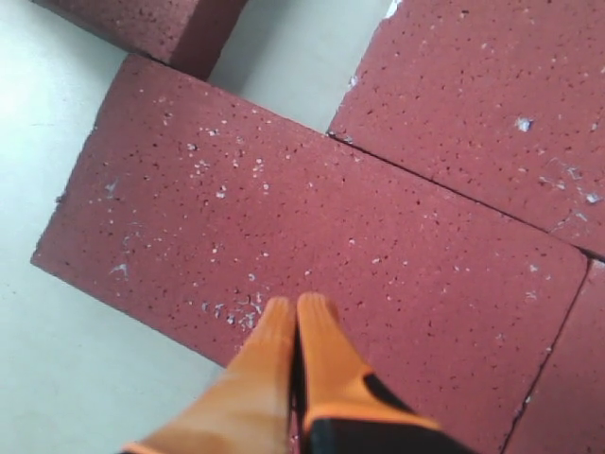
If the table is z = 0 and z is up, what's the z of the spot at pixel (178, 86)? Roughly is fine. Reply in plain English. It's 4cm up.
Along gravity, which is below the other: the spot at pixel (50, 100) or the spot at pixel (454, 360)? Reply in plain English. It's the spot at pixel (50, 100).
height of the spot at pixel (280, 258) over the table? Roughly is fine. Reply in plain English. It's 5cm up.
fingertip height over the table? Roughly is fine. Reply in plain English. The tips are 14cm up.
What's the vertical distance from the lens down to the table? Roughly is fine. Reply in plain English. The camera is at 26cm.
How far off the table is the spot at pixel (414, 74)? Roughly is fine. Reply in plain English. It's 4cm up.
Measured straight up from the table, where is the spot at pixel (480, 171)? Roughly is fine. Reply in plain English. Its height is 5cm.
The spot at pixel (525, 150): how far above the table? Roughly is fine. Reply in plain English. Its height is 5cm.
